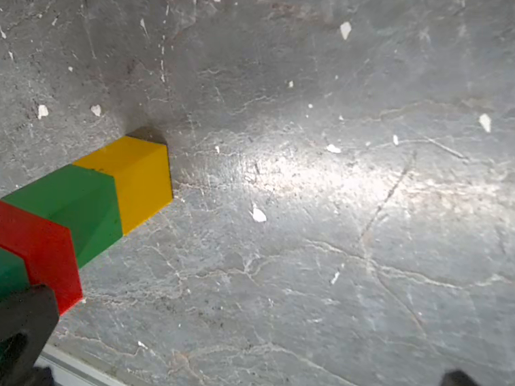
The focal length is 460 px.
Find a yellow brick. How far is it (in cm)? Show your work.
Pixel: (132, 158)
Opposite edges: (112, 144), (158, 211)
Apparent size = √((158 − 112)² + (211 − 144)²) = 81 px
Physical size ≈ 4.1 cm
Distance from the camera = focal length × physical size / apparent size = 460 × 4.1 / 81 = 23.3 cm
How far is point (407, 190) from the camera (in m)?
0.186
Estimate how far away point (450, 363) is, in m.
0.201
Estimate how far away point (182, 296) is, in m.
0.281
